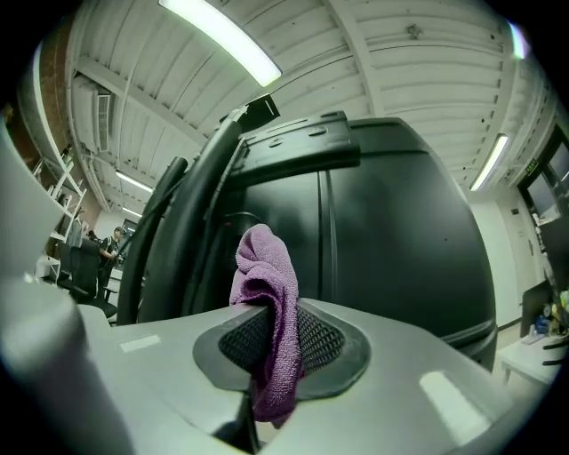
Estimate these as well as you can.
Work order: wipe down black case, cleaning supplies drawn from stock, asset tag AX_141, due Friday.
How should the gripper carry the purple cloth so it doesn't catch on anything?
Pinch it securely and keep loose ends clear.
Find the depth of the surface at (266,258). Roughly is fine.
116 mm.
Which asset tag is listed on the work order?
AX_141
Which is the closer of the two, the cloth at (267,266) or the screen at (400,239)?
The cloth.
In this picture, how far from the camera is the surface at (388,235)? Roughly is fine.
156 mm.
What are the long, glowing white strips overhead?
They are ceiling lights.
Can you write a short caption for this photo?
A gripper holds a crumpled purple cloth in front of a large black object in a workshop-like room.
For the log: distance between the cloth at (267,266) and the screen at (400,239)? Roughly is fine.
174 mm.
